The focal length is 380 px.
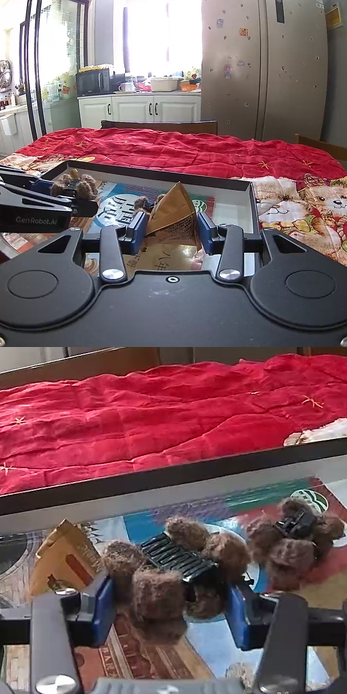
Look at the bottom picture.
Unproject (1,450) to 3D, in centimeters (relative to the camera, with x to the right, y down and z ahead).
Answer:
(-17.3, -6.8, 35.2)

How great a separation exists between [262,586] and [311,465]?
0.395ft

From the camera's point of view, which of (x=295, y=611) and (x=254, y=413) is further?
(x=254, y=413)

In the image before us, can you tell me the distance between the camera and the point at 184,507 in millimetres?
266

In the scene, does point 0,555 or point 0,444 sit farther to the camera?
point 0,444

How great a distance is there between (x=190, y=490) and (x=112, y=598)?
0.147m

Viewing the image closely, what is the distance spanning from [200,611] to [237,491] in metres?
0.157

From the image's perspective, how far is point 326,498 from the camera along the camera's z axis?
27.3 centimetres

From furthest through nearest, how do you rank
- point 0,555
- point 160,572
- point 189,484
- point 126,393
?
point 126,393
point 189,484
point 0,555
point 160,572

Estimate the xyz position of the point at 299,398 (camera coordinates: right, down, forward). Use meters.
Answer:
(0.151, -0.144, 0.424)

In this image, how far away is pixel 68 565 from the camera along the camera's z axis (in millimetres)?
183

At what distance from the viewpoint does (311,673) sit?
0.559 feet

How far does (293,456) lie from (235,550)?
0.166m

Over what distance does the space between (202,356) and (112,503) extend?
1226 mm

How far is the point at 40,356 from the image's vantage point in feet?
4.823

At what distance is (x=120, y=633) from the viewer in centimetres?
19.3

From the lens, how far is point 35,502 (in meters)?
0.240

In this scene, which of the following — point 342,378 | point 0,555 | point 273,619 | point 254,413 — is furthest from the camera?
point 342,378

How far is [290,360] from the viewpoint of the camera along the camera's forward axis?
0.548 m

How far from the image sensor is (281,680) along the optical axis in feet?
0.212

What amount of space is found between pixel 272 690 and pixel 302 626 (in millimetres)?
28

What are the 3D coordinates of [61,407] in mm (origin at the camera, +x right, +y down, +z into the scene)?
(-131, -129, 417)
